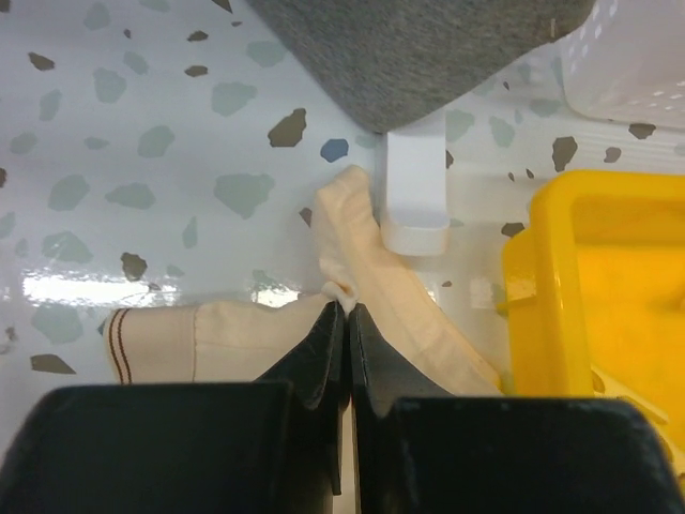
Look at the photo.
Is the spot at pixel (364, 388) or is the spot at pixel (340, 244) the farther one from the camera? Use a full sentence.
Of the two, the spot at pixel (364, 388) and the spot at pixel (340, 244), the farther is the spot at pixel (340, 244).
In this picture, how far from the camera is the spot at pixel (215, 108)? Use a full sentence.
The distance between the lens and the spot at pixel (215, 108) is 211 millimeters.
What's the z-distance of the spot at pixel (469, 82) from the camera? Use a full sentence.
The camera is separated from the spot at pixel (469, 82) by 169 millimeters.
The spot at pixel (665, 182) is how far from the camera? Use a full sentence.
The spot at pixel (665, 182) is at a depth of 171 millimeters.
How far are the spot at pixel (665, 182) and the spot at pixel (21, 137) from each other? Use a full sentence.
The actual distance between the spot at pixel (665, 182) and the spot at pixel (21, 137) is close to 283 millimeters.
